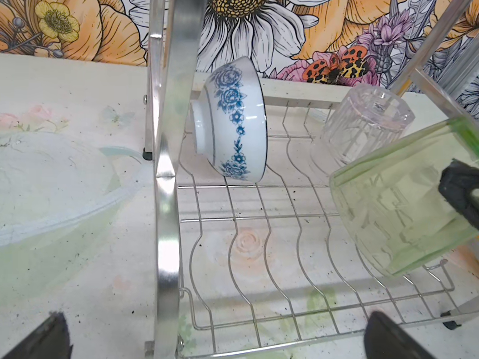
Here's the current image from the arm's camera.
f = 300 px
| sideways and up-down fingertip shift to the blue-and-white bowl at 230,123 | 13 mm to the right, 0 mm up |
